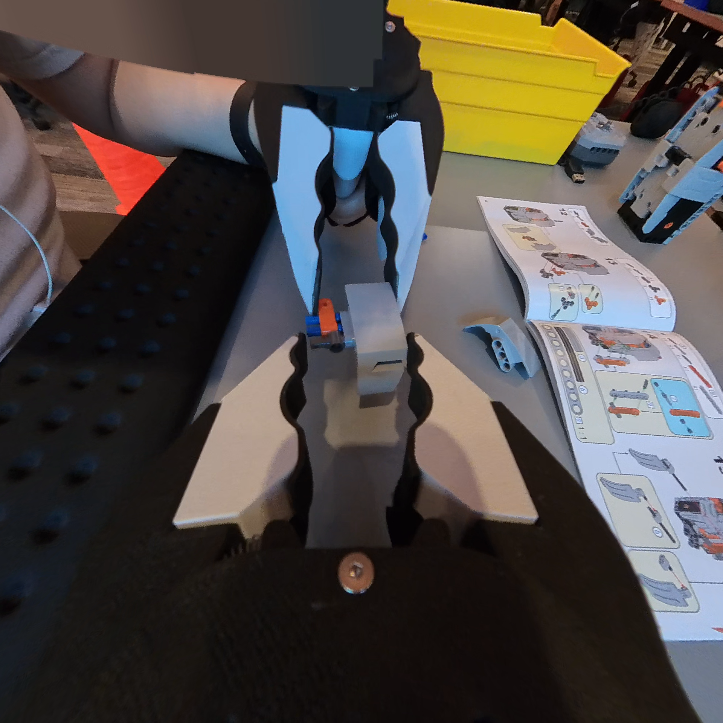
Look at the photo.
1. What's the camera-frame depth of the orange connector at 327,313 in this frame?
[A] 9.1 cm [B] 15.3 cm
[B] 15.3 cm
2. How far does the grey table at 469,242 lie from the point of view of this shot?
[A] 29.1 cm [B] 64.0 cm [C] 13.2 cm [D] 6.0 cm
[A] 29.1 cm
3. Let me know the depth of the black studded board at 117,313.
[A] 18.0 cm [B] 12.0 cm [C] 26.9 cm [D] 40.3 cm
[A] 18.0 cm
